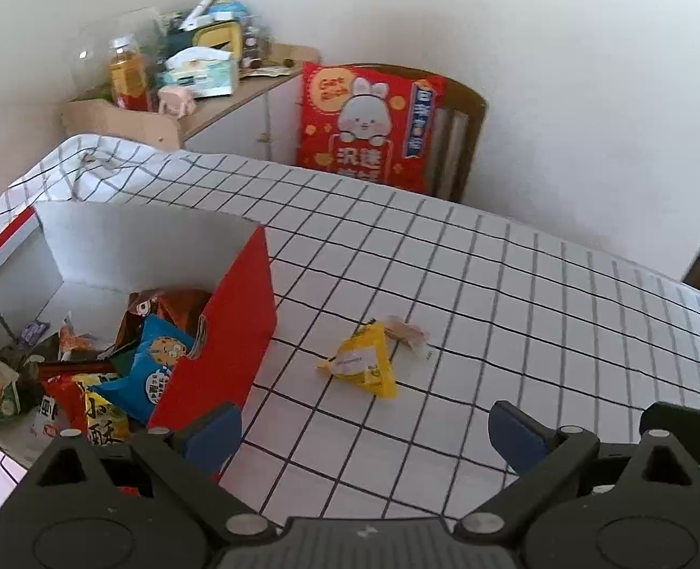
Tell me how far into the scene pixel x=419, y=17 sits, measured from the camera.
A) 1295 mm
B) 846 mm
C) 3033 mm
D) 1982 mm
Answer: B) 846 mm
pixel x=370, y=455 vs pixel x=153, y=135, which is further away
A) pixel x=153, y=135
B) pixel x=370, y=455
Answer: A) pixel x=153, y=135
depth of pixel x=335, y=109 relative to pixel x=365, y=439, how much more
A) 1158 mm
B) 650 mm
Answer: B) 650 mm
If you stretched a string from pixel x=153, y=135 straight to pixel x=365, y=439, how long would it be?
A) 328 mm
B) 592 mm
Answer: B) 592 mm
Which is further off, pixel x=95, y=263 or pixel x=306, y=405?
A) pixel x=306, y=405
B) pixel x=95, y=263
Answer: B) pixel x=95, y=263
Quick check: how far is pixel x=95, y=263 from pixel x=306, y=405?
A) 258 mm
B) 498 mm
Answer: A) 258 mm
